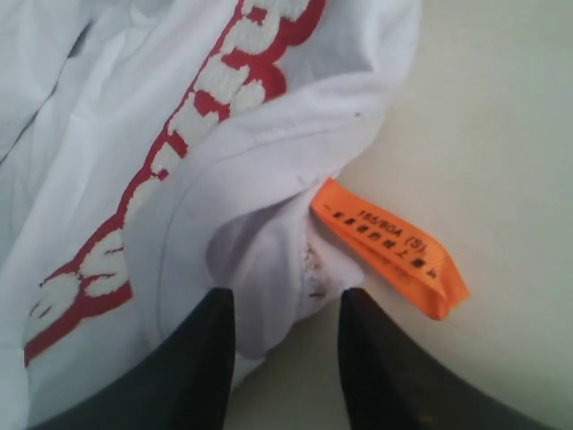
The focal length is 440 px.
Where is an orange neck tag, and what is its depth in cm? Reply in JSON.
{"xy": [408, 257], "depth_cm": 12.0}
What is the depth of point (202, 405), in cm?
8.1
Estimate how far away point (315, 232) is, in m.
0.151
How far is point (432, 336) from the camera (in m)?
0.134
